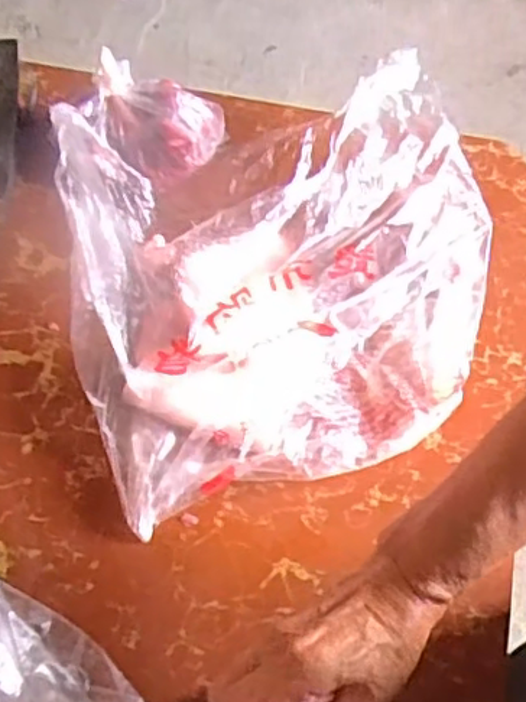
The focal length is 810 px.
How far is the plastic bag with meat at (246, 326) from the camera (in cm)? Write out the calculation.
Edges: (148, 79), (148, 542)
True size ≈ 33.8 cm
Apparent size = 542 - 79 = 463 px
Depth = focal length · true size / apparent size = 810 · 33.8 / 463 = 59.1 cm
